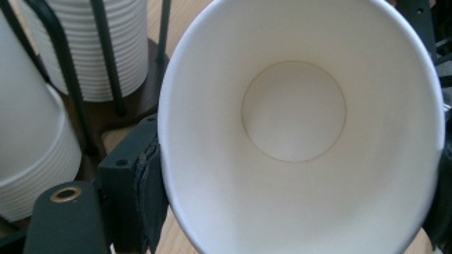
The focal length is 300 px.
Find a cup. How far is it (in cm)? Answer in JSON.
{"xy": [300, 122], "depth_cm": 14.0}
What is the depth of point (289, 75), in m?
0.134
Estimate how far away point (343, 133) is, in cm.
13.3
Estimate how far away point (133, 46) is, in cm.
21.2
